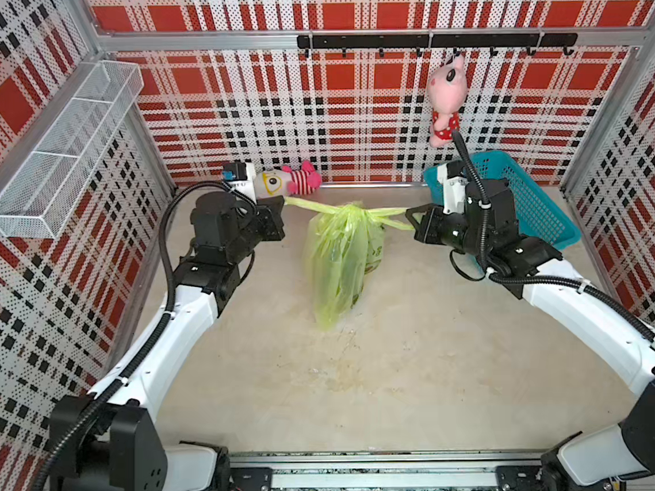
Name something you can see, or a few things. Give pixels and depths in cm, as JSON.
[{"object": "pink striped plush toy", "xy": [303, 183], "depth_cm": 116.6}, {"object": "white wire mesh shelf", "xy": [37, 203], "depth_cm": 69.5}, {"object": "black hook rail", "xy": [531, 43], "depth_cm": 90.5}, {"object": "pink hanging plush toy", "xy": [447, 84], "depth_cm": 92.9}]
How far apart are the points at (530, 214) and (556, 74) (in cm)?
34.9
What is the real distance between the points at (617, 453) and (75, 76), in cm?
111.8
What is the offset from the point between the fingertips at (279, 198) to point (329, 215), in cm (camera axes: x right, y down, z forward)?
9.6, 3.3, 0.6
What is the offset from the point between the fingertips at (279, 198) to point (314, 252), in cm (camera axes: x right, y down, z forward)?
6.5, 10.7, 3.1
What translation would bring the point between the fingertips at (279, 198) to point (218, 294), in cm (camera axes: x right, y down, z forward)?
-4.7, 15.1, -21.9
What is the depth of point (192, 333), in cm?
53.8
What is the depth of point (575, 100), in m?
1.063
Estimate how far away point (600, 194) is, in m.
1.131
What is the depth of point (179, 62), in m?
0.979
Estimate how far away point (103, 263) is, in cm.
96.4
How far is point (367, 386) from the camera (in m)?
0.875
